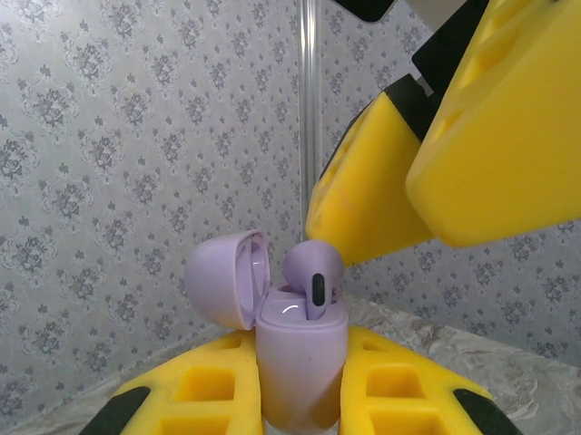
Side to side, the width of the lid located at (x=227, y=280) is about 2cm.
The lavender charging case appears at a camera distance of 7cm.
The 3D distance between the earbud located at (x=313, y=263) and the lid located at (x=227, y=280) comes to 2cm.
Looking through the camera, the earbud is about 8cm away.
